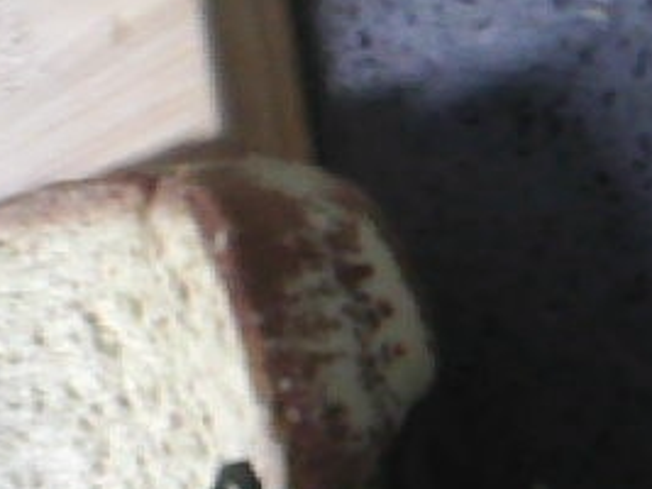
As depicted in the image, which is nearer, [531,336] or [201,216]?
[201,216]

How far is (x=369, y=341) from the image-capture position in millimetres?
106

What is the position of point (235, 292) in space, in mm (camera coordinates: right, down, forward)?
(-8, 4, 104)

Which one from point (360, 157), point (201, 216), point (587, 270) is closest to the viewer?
point (201, 216)

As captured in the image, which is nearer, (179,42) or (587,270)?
(587,270)

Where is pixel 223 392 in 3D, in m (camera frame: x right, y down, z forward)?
(-0.010, 0.014, 0.112)

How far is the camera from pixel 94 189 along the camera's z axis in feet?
0.489

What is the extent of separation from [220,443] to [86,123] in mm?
83

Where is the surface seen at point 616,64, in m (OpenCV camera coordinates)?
(0.031, -0.019, 0.129)

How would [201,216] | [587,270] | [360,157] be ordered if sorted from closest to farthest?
1. [201,216]
2. [587,270]
3. [360,157]

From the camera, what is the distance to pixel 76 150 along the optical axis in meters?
0.195

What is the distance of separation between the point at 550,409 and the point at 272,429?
48mm

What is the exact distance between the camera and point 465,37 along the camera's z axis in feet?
0.477

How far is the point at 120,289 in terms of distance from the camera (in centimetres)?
14.5

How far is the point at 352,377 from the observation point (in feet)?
0.339

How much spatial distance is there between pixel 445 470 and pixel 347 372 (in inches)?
0.57

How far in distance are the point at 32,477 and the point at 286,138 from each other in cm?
6.0

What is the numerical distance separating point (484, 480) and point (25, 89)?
0.109 m

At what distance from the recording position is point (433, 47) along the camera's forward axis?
0.150 meters

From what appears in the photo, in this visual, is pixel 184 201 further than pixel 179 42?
No

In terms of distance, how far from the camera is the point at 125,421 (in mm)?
147

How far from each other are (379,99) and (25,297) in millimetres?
56

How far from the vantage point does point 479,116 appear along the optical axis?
0.144 metres
